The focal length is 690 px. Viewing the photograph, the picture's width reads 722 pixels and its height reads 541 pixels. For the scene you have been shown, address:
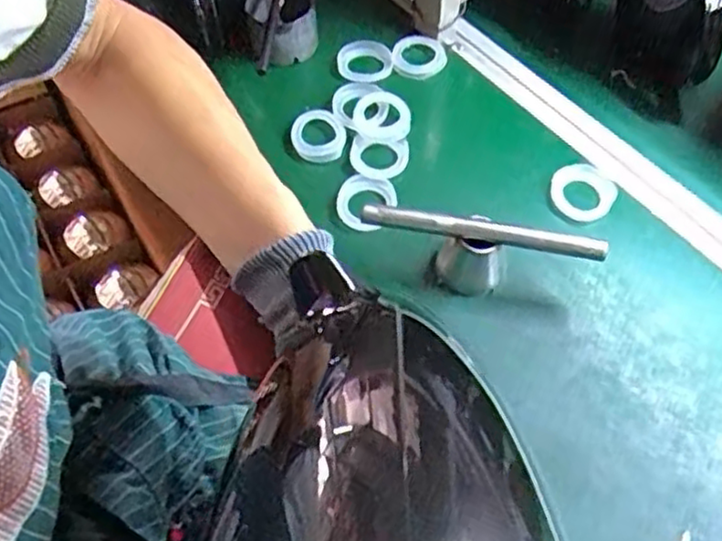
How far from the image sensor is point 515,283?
2.023 ft

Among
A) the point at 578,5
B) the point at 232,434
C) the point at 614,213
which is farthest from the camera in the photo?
the point at 578,5

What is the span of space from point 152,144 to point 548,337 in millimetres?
370

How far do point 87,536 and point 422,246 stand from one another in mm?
345

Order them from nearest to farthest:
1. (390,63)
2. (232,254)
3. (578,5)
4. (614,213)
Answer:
(232,254) < (614,213) < (390,63) < (578,5)

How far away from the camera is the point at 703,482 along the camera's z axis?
1.735 feet

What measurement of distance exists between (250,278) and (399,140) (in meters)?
0.376

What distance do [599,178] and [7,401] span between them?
551 mm

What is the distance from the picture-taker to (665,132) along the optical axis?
716 millimetres

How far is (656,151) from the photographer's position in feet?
2.323

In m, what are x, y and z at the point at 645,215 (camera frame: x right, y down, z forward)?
(0.267, -0.052, 0.653)

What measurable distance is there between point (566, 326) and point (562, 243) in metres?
0.077

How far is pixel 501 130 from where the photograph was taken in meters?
0.718

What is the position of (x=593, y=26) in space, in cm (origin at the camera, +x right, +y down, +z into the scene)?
(28.6, -30.0, 85.1)

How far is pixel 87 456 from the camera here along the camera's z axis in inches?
16.08

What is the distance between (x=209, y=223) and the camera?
0.371 metres

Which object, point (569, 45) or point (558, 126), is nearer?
point (558, 126)

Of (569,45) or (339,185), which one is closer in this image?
(339,185)

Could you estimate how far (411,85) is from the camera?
30.00 inches

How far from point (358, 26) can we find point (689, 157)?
384 millimetres

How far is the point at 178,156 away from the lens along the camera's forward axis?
0.374 metres

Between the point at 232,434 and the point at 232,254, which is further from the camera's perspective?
the point at 232,434

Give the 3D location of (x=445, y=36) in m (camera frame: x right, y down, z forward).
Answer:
(0.096, -0.266, 0.782)
